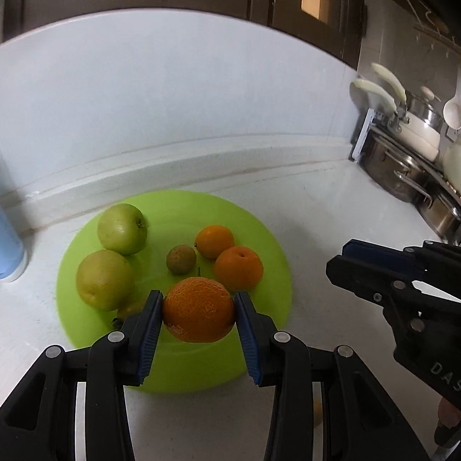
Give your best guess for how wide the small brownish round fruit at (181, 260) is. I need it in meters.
0.028 m.
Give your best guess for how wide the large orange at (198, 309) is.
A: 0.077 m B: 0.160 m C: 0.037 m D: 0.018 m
C: 0.037 m
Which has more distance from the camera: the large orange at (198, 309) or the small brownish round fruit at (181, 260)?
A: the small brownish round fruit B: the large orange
A: the small brownish round fruit
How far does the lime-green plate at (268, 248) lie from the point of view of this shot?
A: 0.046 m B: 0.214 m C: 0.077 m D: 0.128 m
B: 0.214 m
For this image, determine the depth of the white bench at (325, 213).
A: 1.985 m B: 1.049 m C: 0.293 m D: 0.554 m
C: 0.293 m
